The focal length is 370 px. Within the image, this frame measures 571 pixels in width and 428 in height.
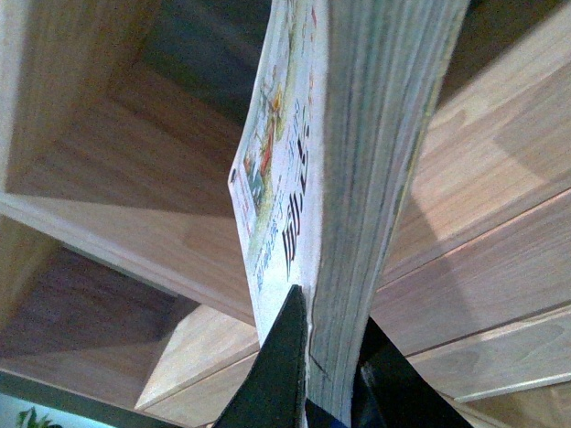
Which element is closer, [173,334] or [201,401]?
[201,401]

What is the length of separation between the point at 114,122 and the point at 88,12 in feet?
0.597

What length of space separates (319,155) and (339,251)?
0.018 m

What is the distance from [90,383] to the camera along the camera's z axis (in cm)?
83.4

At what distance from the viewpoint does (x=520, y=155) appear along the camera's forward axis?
0.280 metres

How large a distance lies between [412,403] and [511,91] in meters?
0.354

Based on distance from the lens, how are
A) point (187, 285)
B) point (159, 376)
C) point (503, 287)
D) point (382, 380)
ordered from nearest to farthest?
point (382, 380) → point (503, 287) → point (187, 285) → point (159, 376)

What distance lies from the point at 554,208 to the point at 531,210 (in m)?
0.015

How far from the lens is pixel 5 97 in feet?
0.824

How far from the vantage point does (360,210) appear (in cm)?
6.5

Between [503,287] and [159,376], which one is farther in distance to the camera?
[159,376]

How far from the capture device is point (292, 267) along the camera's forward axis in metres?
0.130

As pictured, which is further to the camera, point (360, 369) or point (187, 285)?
point (187, 285)

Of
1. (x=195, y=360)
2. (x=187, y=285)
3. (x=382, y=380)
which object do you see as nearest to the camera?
(x=382, y=380)

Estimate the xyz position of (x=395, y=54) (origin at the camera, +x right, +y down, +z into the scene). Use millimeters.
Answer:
(17, -25, 56)

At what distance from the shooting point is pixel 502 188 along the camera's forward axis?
277mm

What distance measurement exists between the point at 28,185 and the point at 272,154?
0.293 metres

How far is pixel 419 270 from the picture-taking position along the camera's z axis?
1.071 ft

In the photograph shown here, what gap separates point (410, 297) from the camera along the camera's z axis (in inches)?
14.15

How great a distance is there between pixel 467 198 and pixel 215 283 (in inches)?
10.81

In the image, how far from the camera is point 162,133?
492 millimetres

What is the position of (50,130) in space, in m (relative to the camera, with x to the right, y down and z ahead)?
(-0.226, -0.081, 0.350)

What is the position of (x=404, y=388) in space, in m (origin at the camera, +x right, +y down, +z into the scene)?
(0.021, 0.031, 0.063)
